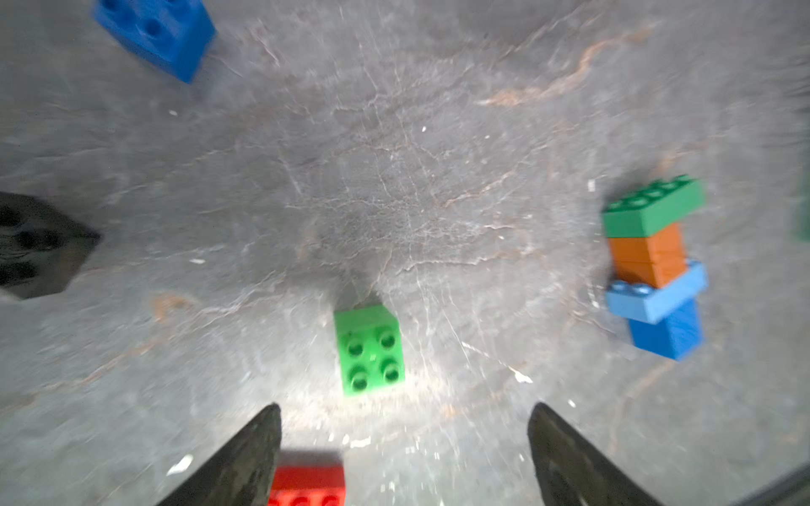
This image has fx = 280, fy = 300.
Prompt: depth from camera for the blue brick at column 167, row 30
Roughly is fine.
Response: around 13 centimeters

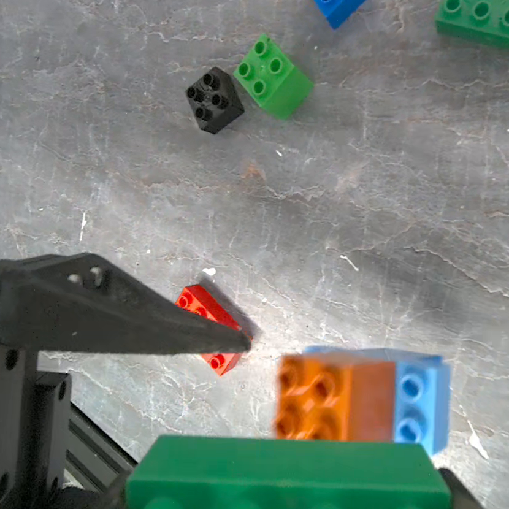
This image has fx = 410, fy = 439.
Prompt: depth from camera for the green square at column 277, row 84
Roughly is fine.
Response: around 26 centimeters

